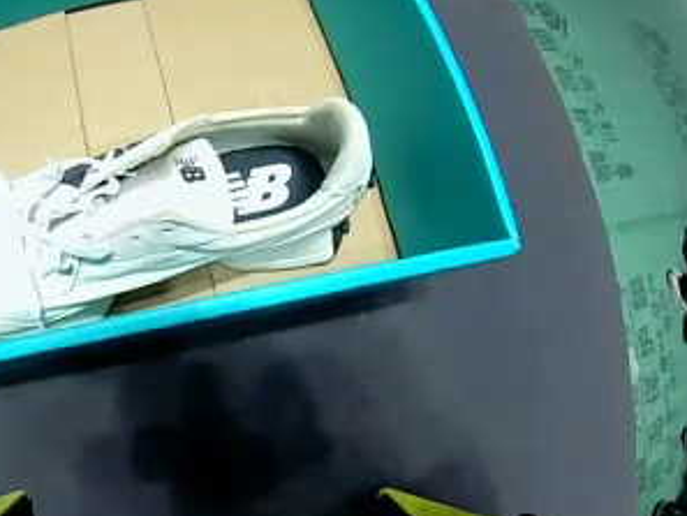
Input: Can you tell if the surface at column 364, row 357 is more than 50 cm away from the camera?
Output: No
Input: Depth ordering question: the surface at column 107, row 336 in front of the surface at column 519, row 177 relative to the camera?
Output: Yes
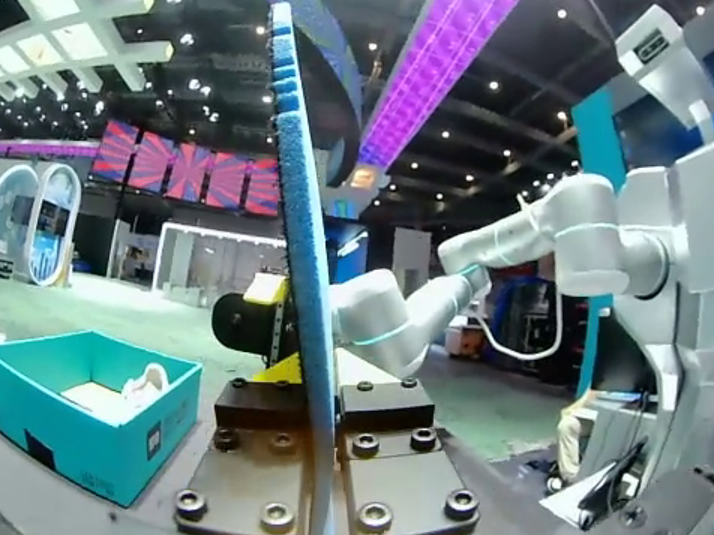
Input: Can you tell if the surface at column 404, row 66 is more than 1000 cm away from the camera?
Output: No
Input: Depth ordering question: the surface at column 506, row 451 in front of the surface at column 176, row 63 relative to the camera?
Output: Yes
